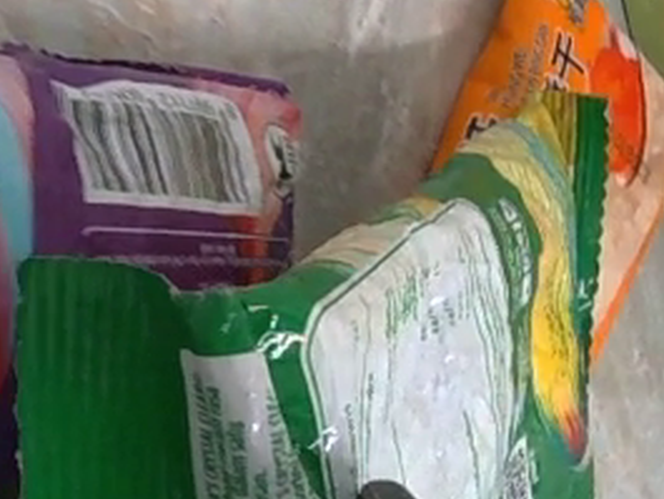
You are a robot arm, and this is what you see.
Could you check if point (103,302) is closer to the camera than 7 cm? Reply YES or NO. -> NO
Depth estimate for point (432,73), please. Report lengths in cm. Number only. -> 21.0
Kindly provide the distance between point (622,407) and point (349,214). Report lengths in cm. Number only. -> 13.8
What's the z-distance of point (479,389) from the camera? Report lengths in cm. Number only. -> 12.9
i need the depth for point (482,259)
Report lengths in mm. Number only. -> 133
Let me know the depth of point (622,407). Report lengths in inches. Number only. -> 11.5
